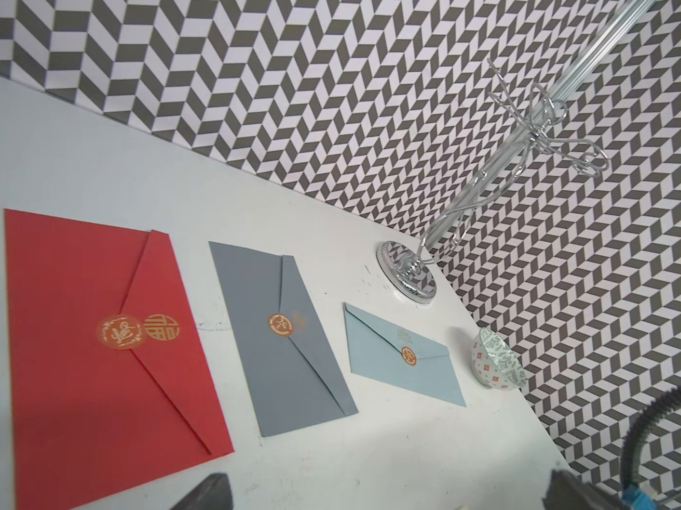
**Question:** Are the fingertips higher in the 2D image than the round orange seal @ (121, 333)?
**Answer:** no

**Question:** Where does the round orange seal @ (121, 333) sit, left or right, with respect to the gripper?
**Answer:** left

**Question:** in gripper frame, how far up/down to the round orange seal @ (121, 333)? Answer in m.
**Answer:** 0.052 down

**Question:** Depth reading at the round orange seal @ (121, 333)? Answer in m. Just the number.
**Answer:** 0.255

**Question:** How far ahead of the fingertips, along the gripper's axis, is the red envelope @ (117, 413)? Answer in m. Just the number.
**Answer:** 0.101

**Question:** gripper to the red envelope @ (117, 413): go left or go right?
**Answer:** left

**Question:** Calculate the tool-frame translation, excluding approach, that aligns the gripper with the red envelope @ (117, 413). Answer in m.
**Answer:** 0.176 left / 0.080 down

